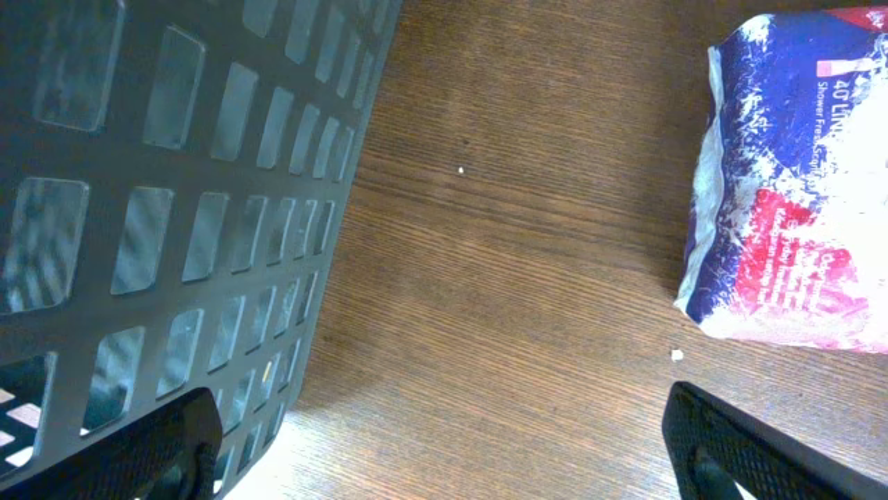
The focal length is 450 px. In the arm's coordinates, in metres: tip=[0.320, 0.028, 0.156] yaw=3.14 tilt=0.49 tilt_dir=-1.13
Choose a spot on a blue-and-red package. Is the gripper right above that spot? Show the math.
Blue-and-red package: at (784, 284)
Where the gripper would land: (509, 306)
Gap right in the image ~ 0.112 m
Gap up in the image ~ 0.021 m
Image right, in the arm's axes = (cos(yaw), sin(yaw)) = (cos(3.14), sin(3.14)) = (-1.000, 0.002)
Image up, in the arm's axes = (-sin(yaw), cos(yaw)) = (-0.002, -1.000)
Move = gap right * image right + gap up * image up = 0.112 * (-1.000, 0.002) + 0.021 * (-0.002, -1.000) = (-0.112, -0.021) m
Goal = tip + move = (0.320, 0.028) + (-0.112, -0.021) = (0.208, 0.007) m
Length of the move = sqrt((-0.112)**2 + (-0.021)**2) = 0.114 m
Lined up (within 0.02 m)? 0.114 >= 0.02, so no
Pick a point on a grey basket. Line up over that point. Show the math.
Grey basket: at (189, 103)
Where the gripper would land: (509, 306)
Gap right in the image ~ -0.067 m
Gap up in the image ~ 0.070 m
Image right, in the arm's axes = (cos(yaw), sin(yaw)) = (cos(3.14), sin(3.14)) = (-1.000, 0.002)
Image up, in the arm's axes = (-sin(yaw), cos(yaw)) = (-0.002, -1.000)
Move = gap right * image right + gap up * image up = -0.067 * (-1.000, 0.002) + 0.070 * (-0.002, -1.000) = (0.067, -0.070) m
Goal = tip + move = (0.320, 0.028) + (0.067, -0.070) = (0.387, -0.042) m
Length of the move = sqrt(0.067**2 + (-0.070)**2) = 0.097 m
Lined up before moving (within 0.02 m)? 0.097 >= 0.02, so no
